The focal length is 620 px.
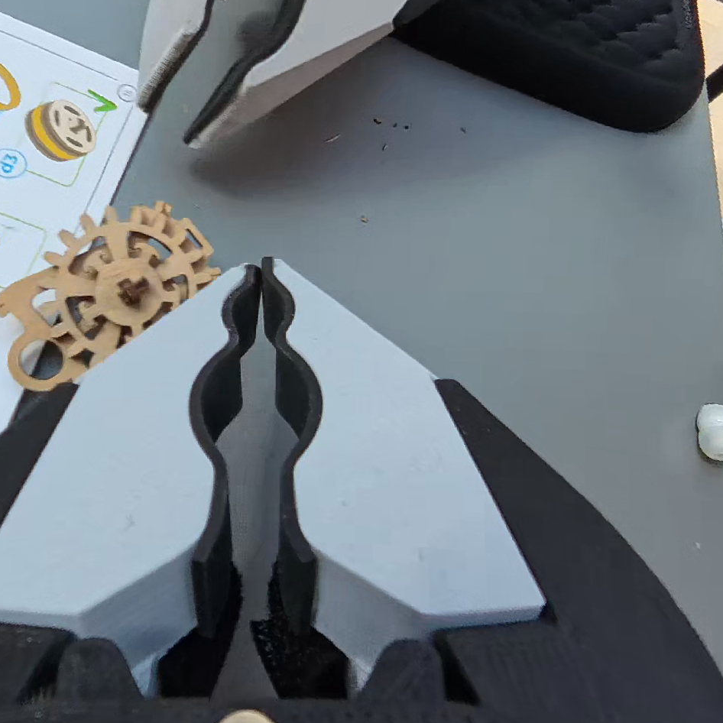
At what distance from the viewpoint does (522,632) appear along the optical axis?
0.068 metres

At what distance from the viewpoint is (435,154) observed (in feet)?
0.770

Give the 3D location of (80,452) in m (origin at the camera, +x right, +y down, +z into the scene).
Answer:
(-0.039, 0.012, 0.079)

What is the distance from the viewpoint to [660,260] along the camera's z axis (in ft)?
0.883

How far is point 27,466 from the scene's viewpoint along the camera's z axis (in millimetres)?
77

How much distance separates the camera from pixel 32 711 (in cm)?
5.1

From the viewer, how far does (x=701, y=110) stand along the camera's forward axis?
0.312 m

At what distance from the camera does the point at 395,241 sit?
0.215 metres

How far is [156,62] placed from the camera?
150mm

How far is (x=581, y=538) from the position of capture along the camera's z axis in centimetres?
7.8
